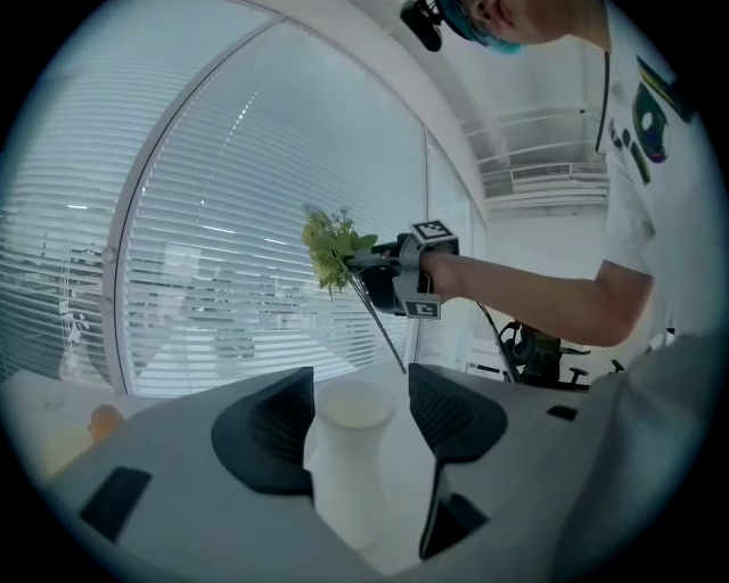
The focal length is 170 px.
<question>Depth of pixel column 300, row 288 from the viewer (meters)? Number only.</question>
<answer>0.459</answer>
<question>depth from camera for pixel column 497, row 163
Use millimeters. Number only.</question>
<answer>2093</answer>
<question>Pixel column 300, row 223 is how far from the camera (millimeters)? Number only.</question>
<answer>445</answer>
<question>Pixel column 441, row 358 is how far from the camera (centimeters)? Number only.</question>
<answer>119.0</answer>
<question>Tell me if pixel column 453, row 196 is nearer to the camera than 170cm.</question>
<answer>yep</answer>
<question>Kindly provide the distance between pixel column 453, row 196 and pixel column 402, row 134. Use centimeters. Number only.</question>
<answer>76.4</answer>
